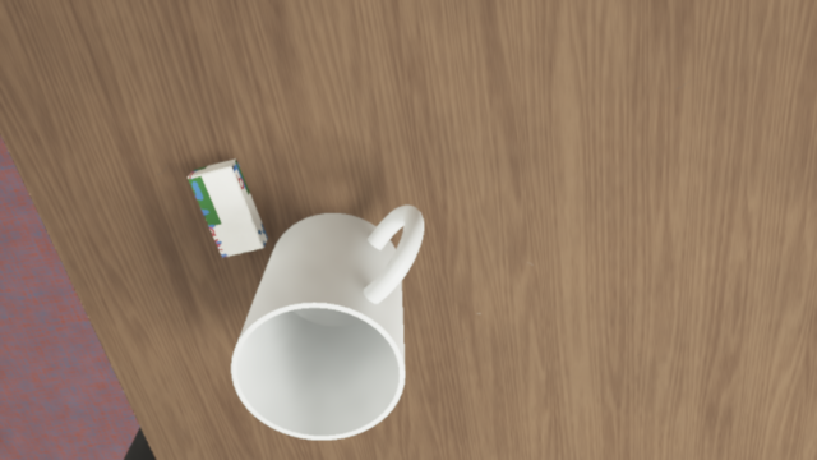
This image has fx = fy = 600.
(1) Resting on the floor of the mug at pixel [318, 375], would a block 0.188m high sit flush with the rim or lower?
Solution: no
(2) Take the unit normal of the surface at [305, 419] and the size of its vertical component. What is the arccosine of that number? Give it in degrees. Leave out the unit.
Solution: 90
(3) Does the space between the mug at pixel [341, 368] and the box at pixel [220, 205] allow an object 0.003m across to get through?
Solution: yes
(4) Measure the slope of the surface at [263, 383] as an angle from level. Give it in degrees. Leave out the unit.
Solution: 90
